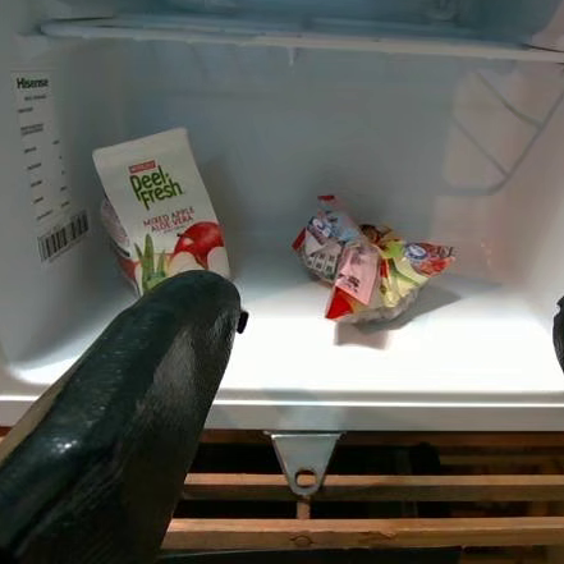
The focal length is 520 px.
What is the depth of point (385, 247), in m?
0.380
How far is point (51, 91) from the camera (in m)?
0.319
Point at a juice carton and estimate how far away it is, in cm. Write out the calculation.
Position in the image: (159, 212)
Edge pixels: (107, 227), (210, 200)
Size in pixels = sqrt((210 - 107)^2 + (227 - 200)^2) = 106 px
Real size: about 7.2 cm
Distance = focal length * real size / size in pixels = 520 * 7.2 / 106 = 35.3 cm
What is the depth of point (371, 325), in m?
0.370
